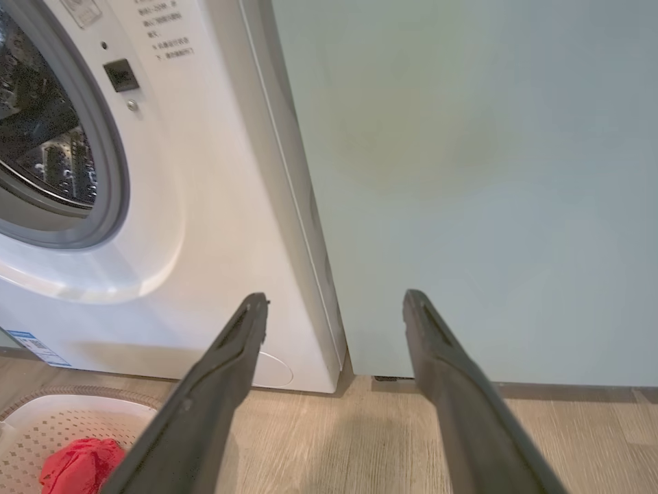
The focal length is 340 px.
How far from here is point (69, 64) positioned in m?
0.26

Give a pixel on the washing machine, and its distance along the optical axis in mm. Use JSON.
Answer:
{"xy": [195, 206], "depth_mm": 306}

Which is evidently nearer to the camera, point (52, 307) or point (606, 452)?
point (606, 452)

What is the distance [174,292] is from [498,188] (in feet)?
1.19

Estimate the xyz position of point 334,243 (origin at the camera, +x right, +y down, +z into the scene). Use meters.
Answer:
(0.006, -0.002, 0.312)

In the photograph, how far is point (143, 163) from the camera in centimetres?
30.6

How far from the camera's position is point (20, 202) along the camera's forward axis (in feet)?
1.41

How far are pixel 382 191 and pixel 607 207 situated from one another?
0.563ft

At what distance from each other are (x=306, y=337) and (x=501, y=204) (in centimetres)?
26.8

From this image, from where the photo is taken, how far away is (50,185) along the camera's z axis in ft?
1.54

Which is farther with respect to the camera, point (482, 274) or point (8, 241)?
point (8, 241)

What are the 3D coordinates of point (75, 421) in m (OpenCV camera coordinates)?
(-0.369, 0.254, 0.472)

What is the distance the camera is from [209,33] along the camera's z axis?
0.683 ft

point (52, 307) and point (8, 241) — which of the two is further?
point (52, 307)

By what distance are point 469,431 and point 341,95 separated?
21.5cm

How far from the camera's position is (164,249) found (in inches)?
14.65

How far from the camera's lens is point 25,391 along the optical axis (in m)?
0.64

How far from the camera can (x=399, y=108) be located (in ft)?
0.74
